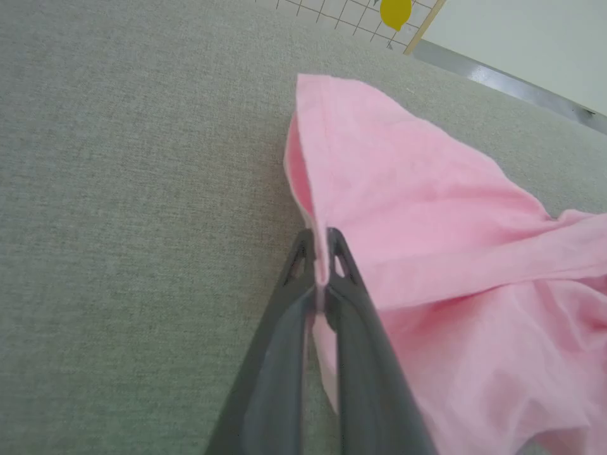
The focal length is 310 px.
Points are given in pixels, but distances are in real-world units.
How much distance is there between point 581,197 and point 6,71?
42.6 centimetres

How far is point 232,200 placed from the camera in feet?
0.500

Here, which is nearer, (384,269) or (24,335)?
(24,335)

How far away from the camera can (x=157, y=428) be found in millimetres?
109

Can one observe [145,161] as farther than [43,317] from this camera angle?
Yes

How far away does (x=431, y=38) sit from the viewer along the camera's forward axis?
0.928m

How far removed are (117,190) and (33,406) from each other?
0.084m

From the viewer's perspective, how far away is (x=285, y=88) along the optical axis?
0.664 ft

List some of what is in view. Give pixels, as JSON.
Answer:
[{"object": "pink hem", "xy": [309, 189]}]

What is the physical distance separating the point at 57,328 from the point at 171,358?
41 millimetres

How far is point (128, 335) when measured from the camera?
11.6cm

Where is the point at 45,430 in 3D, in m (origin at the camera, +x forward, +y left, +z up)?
(0.099, 0.084, -0.066)

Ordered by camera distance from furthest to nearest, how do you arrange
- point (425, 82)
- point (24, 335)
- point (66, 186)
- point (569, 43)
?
1. point (569, 43)
2. point (425, 82)
3. point (66, 186)
4. point (24, 335)

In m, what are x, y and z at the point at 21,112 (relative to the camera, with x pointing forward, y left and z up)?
(0.137, 0.130, 0.053)

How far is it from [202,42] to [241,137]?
0.084m

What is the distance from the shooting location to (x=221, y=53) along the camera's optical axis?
19.9 centimetres

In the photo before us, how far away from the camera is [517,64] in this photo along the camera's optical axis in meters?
1.005

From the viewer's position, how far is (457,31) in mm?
906
